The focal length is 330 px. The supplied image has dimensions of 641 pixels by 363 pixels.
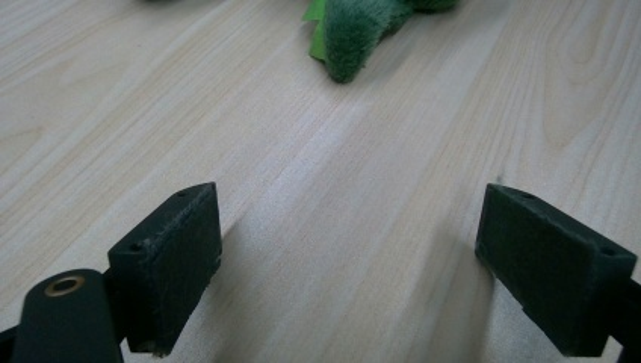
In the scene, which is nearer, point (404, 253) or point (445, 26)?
point (404, 253)

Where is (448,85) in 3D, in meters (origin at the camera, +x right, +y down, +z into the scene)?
(0.053, -0.040, 0.136)

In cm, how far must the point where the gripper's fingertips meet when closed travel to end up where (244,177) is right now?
3.8

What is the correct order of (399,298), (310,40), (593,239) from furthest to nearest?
(310,40), (399,298), (593,239)

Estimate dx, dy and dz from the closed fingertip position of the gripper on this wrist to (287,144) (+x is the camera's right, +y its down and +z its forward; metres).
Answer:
(-0.022, -0.021, 0.009)

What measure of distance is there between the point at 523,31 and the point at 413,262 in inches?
5.01

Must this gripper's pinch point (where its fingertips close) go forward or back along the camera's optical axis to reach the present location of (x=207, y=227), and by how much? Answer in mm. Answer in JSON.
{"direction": "back", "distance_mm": 33}

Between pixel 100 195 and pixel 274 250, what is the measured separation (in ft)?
0.209

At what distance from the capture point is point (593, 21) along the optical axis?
0.510 feet

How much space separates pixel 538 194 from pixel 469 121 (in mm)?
36

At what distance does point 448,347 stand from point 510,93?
103 mm

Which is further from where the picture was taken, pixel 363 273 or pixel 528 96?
pixel 528 96

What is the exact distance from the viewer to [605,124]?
0.127 m

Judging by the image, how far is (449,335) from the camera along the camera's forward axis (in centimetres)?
9.2

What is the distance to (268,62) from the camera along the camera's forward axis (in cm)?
14.2

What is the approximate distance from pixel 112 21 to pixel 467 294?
0.189 meters

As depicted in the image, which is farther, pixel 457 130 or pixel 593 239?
pixel 457 130

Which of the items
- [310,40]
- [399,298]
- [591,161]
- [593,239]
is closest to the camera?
[593,239]

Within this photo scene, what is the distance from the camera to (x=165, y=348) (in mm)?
61

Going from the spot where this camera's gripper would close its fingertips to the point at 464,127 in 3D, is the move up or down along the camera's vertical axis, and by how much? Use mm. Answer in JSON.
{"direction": "up", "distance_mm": 28}

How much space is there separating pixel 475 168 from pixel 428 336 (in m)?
0.060

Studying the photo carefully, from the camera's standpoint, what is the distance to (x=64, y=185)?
114mm

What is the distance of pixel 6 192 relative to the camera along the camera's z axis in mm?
112

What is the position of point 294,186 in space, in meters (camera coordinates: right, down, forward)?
(-0.009, 0.002, 0.114)

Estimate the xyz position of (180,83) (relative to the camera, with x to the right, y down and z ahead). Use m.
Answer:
(-0.058, -0.041, 0.136)

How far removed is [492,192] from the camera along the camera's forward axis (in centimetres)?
8.3

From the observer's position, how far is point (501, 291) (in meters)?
0.098
